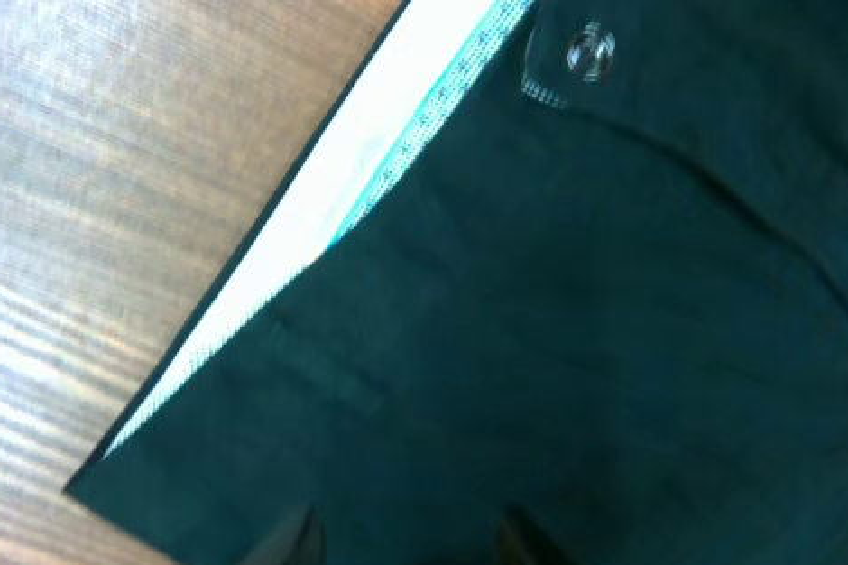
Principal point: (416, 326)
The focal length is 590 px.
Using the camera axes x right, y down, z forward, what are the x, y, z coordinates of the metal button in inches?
(2.2, -3.4, 7.1)

